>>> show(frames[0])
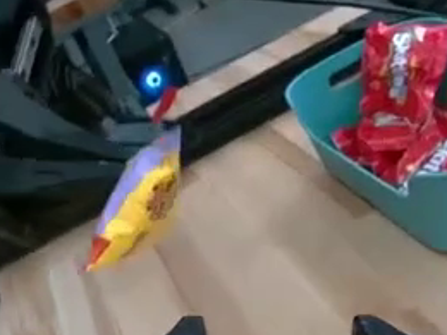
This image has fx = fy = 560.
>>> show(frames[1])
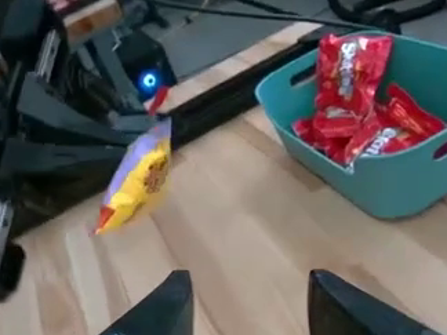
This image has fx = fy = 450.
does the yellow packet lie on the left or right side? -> left
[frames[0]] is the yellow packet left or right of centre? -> left
